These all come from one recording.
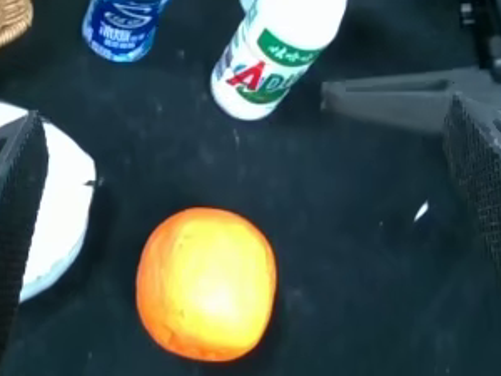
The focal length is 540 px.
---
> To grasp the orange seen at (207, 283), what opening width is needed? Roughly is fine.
about 7 cm
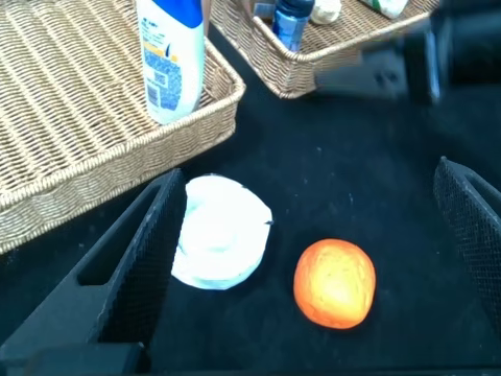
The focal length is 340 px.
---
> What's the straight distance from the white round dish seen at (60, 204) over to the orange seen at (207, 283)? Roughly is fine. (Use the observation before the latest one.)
about 9 cm
